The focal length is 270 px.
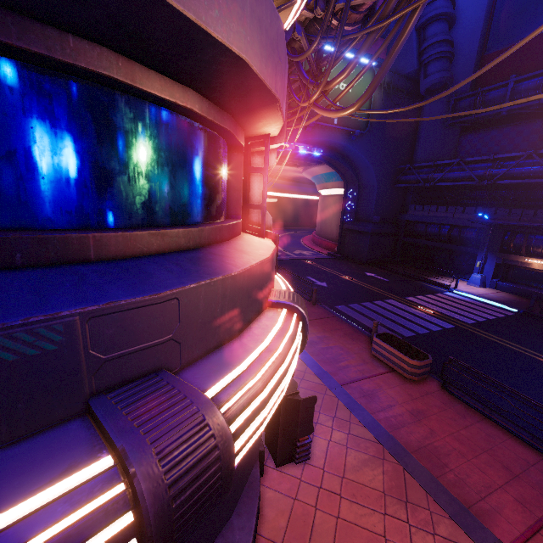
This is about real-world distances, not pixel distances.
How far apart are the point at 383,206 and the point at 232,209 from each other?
2970 cm

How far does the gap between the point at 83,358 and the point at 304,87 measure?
9909 mm

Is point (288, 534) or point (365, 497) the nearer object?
point (288, 534)

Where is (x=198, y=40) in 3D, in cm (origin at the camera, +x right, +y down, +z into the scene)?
(-49, -155, 181)

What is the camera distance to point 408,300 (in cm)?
1931

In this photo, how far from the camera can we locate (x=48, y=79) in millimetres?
1748

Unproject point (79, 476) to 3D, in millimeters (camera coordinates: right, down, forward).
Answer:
(-888, 947, 1255)

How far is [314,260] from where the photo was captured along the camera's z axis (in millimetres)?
31547

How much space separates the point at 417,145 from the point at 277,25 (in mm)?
33399

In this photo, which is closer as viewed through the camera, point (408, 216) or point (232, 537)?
point (232, 537)

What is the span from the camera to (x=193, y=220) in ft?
9.61

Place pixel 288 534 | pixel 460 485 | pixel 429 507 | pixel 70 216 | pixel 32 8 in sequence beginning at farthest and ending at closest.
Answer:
pixel 460 485, pixel 429 507, pixel 288 534, pixel 70 216, pixel 32 8

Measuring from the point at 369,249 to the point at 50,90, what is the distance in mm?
31094

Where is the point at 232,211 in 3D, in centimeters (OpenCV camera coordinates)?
(-60, -91, 413)

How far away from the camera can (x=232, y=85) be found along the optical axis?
2.40 m

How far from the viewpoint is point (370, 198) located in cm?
3003

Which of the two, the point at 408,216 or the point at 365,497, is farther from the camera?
the point at 408,216

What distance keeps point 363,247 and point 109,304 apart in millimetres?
31411

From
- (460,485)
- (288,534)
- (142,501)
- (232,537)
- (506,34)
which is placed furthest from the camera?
(506,34)

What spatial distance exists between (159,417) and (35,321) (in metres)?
0.81

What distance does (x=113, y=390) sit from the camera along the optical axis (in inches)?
66.7

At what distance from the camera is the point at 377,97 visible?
86.7 feet

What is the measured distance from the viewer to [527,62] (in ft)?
76.8
